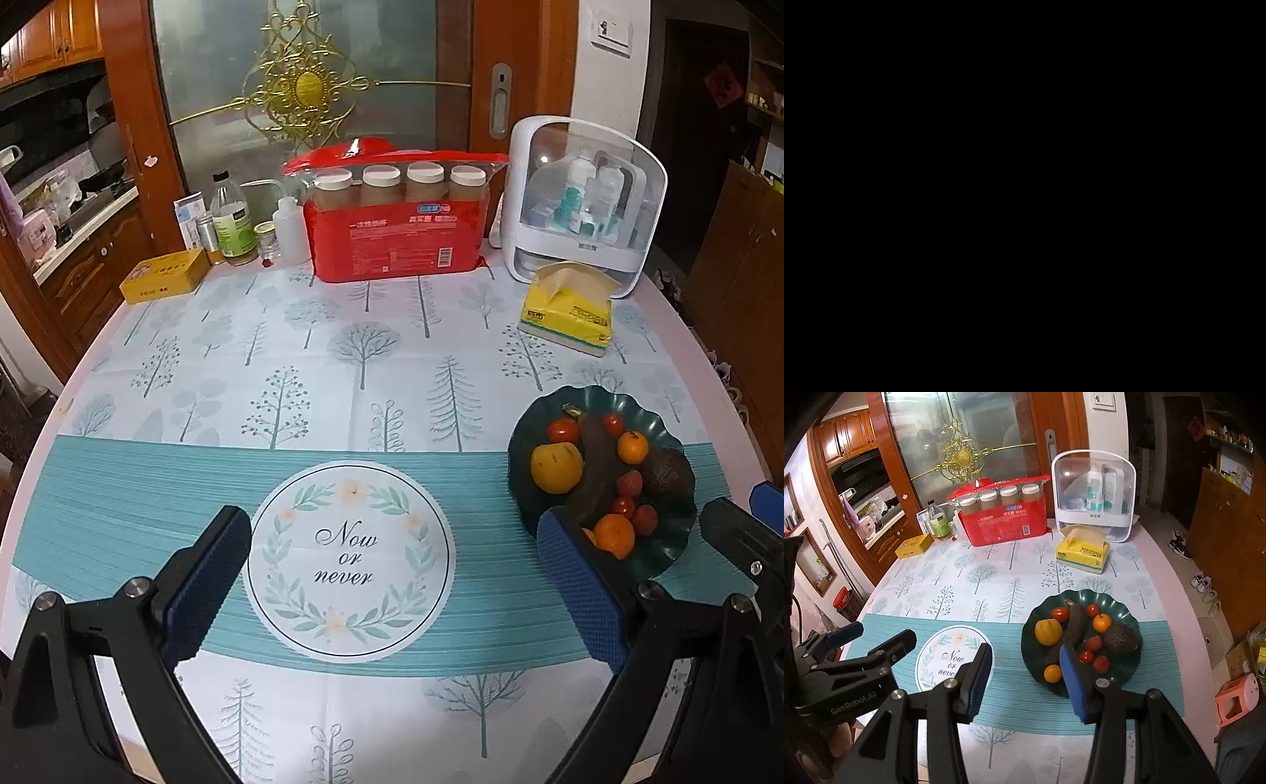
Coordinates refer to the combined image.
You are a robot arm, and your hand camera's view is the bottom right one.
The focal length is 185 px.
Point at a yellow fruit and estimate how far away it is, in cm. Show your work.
Pixel: (1048, 632)
Endpoints: (1035, 635), (1062, 629)
Size in pixels = sqrt((1062 - 1035)^2 + (635 - 629)^2) = 28 px
True size ≈ 5.1 cm
Distance = focal length * true size / size in pixels = 185 * 5.1 / 28 = 33.7 cm
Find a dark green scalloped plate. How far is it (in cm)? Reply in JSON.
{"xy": [1124, 674], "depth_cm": 27.3}
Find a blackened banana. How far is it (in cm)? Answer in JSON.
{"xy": [1073, 630], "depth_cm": 33.1}
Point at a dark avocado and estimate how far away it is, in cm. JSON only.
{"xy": [1120, 638], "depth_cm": 28.6}
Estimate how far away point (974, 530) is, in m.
0.58
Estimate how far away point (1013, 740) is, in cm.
24.9
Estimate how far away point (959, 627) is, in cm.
42.4
